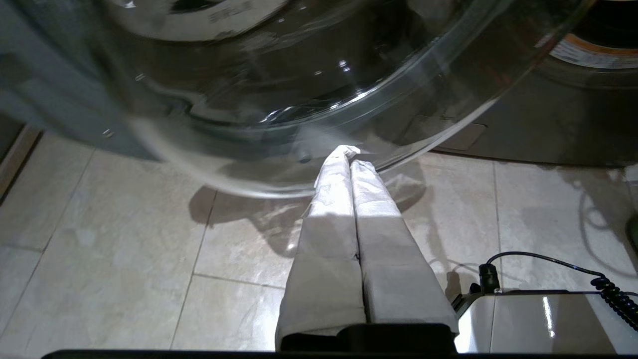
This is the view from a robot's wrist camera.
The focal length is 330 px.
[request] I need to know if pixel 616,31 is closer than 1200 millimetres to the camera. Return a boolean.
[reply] true
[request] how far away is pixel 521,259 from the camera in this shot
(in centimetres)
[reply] about 72.0 centimetres
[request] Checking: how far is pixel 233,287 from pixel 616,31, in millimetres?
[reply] about 814 millimetres
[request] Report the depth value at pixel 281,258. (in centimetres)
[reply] about 71.3 centimetres
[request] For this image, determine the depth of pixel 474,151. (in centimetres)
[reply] about 78.3 centimetres
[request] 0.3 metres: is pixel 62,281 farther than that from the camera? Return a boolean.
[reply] true
